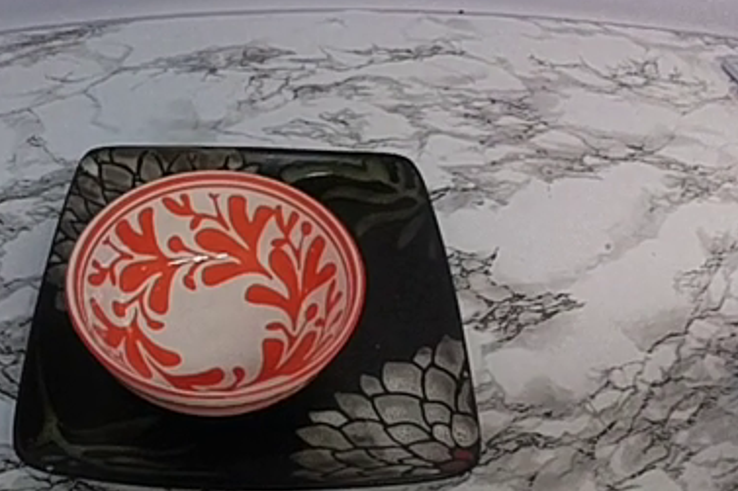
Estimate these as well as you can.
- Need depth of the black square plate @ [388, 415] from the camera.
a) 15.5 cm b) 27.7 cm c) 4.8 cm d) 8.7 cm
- b)
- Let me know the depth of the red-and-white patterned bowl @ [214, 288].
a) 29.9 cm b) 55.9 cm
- a)
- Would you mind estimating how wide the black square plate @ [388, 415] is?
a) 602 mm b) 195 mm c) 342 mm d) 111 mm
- b)
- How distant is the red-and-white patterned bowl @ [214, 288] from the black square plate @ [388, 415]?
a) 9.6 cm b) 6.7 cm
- a)
